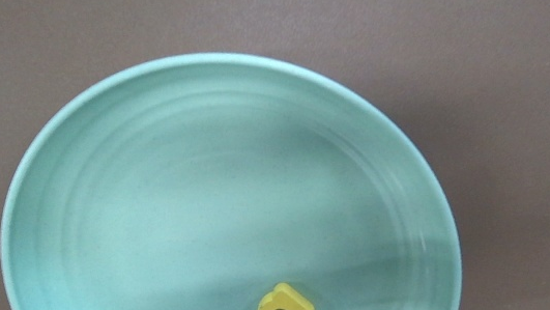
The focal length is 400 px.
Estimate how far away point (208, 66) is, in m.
0.149
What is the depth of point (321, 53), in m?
0.166
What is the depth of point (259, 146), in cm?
17.5
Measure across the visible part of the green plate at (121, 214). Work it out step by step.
Real size ≈ 19.2 cm
Edge pixels: (1, 252), (460, 252)
Size in the image = 460 − 1 = 459 px
